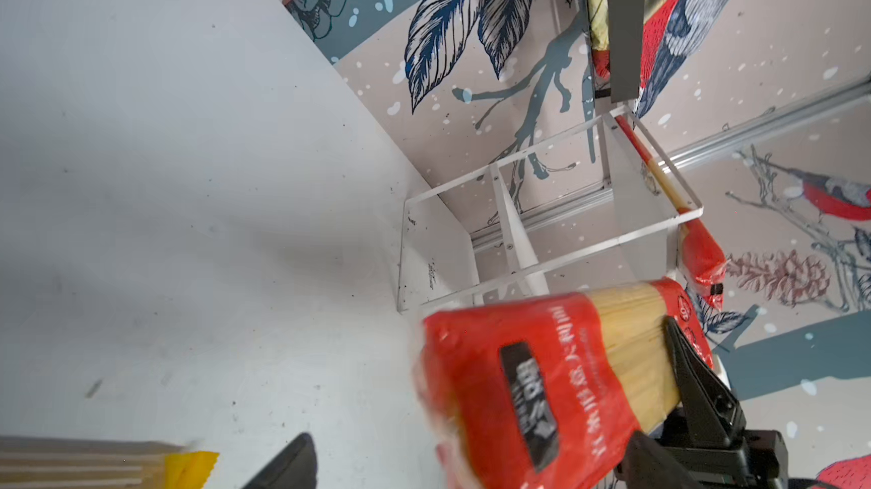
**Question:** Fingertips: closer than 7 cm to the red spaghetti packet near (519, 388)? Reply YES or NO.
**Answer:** YES.

